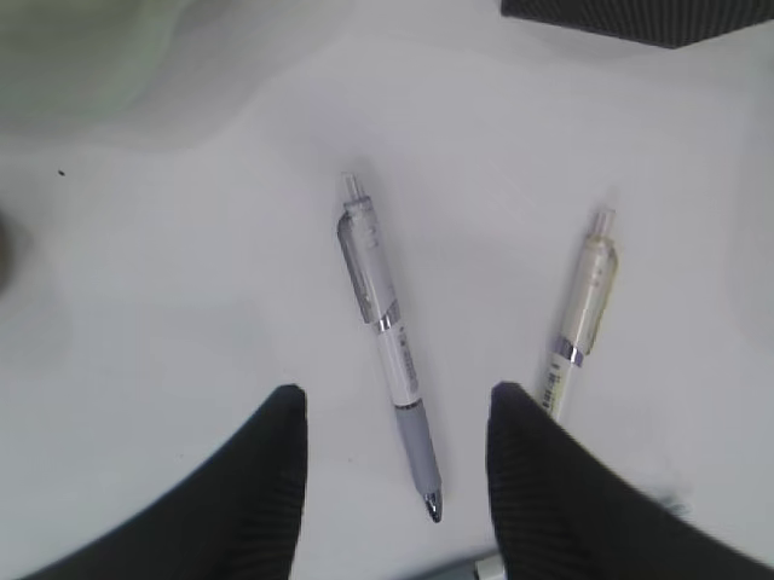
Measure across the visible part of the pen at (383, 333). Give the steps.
Actual size ≈ 14.6 cm
Opposite edges: (344, 176), (430, 516)
Size in pixels = √((430 - 344)² + (516 - 176)²) = 351 px
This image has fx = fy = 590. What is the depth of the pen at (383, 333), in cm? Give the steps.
Depth = focal length · actual size / size in pixels = 590 · 14.6 / 351 = 24.5 cm
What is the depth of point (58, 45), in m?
0.210
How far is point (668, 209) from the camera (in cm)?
24.1
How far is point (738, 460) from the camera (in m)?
0.264
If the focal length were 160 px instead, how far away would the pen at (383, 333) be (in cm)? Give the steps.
Depth = focal length · actual size / size in pixels = 160 · 14.6 / 351 = 6.7 cm
